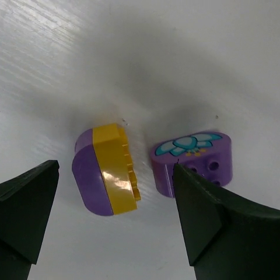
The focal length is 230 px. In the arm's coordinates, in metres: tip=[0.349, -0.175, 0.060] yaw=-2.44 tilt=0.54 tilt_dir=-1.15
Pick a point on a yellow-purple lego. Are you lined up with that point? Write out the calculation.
Yellow-purple lego: at (105, 172)
Going straight down, the gripper lands at: (111, 159)
Error right in the image ≈ -0.005 m
Error up in the image ≈ -0.010 m
Image right, in the arm's axes = (cos(yaw), sin(yaw)) = (cos(-2.44), sin(-2.44)) = (-0.764, -0.645)
Image up, in the arm's axes = (-sin(yaw), cos(yaw)) = (0.645, -0.764)
Move = error right × image right + error up × image up = -0.005 × (-0.764, -0.645) + (-0.010) × (0.645, -0.764) = (-0.003, 0.011) m
New position = tip + move = (0.349, -0.175) + (-0.003, 0.011) = (0.346, -0.164) m
Distance to move = √((-0.003)² + 0.011²) = 0.011 m
Lined up (within 0.02 m)? 0.011 < 0.02, so yes
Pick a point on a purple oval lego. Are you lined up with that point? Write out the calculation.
Purple oval lego: at (193, 161)
Going straight down, the gripper lands at: (111, 159)
Error right in the image ≈ 0.057 m
Error up in the image ≈ -0.002 m
Image right, in the arm's axes = (cos(yaw), sin(yaw)) = (cos(-2.44), sin(-2.44)) = (-0.764, -0.645)
Image up, in the arm's axes = (-sin(yaw), cos(yaw)) = (0.645, -0.764)
Move = error right × image right + error up × image up = 0.057 × (-0.764, -0.645) + (-0.002) × (0.645, -0.764) = (-0.045, -0.035) m
New position = tip + move = (0.349, -0.175) + (-0.045, -0.035) = (0.304, -0.210) m
Distance to move = √((-0.045)² + (-0.035)²) = 0.057 m
Lined up (within 0.02 m)? 0.057 ≥ 0.02, so no
